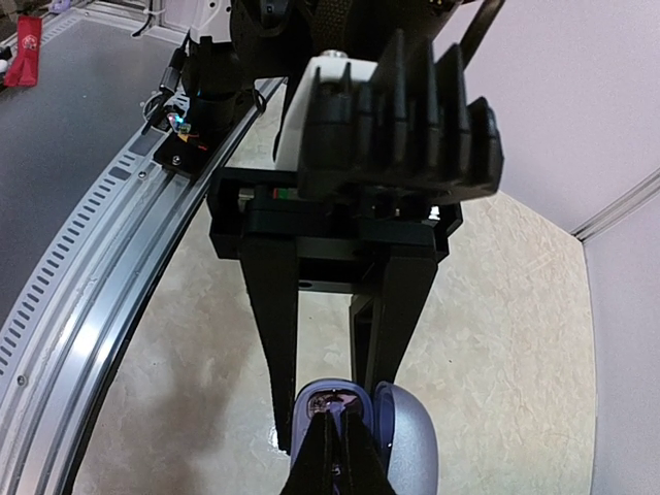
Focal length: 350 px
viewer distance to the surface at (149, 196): 14.9 in.
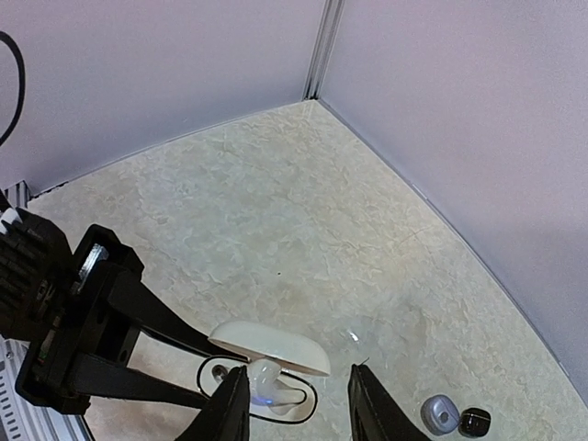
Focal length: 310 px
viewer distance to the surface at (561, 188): 14.9 in.
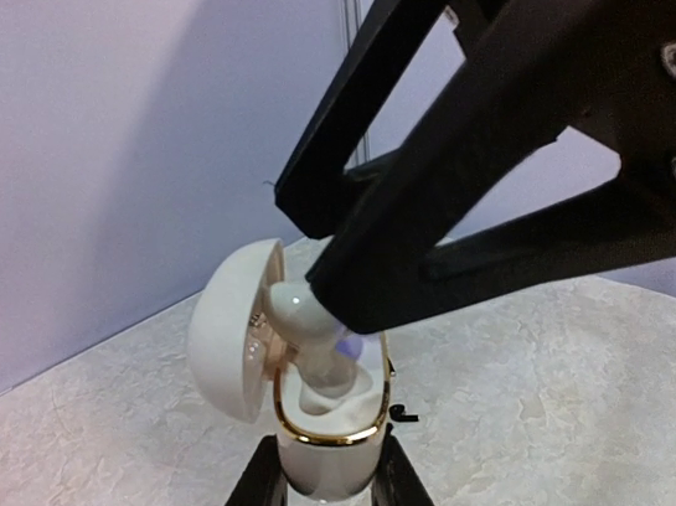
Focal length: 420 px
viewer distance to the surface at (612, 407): 14.6 in.
